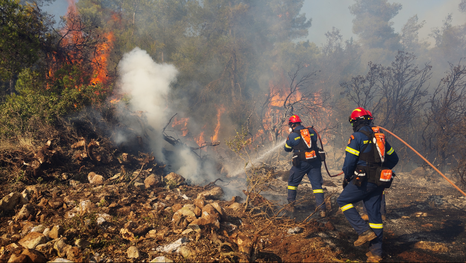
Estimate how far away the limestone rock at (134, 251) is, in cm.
283.0
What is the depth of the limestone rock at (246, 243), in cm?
303.9
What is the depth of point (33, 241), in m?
2.81
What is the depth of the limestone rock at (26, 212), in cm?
357.0
